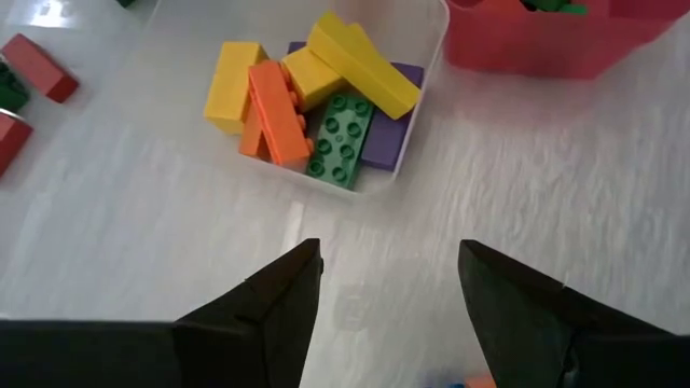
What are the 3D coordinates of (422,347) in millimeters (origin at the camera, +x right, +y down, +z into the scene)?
(47, 95, 220)

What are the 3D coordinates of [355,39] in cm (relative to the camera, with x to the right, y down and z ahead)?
(0.4, -9.9, 21.7)

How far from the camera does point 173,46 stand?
302 mm

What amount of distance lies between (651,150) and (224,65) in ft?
0.96

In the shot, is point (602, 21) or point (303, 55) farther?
point (303, 55)

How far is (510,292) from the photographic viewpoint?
7.5 cm

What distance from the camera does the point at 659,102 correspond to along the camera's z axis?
0.23 m

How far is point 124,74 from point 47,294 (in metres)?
0.19

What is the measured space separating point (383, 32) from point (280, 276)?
9.74 inches

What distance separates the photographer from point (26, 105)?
0.31 meters

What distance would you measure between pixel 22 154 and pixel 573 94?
0.45 meters

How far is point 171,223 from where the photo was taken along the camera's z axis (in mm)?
266

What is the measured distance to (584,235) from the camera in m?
0.22

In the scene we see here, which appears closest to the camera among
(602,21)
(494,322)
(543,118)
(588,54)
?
(494,322)

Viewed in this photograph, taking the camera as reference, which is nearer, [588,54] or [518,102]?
[588,54]

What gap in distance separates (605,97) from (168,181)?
325 mm

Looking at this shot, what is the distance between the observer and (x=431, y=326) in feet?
0.73

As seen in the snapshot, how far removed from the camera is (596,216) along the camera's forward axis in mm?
221

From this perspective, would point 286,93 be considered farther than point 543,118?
No

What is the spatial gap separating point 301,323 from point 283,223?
0.17 metres

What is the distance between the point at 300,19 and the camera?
288 millimetres

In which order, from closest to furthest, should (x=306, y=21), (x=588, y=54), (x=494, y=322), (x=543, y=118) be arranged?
(x=494, y=322) < (x=588, y=54) < (x=543, y=118) < (x=306, y=21)

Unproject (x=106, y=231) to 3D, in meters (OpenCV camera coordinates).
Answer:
(-0.191, 0.026, 0.273)
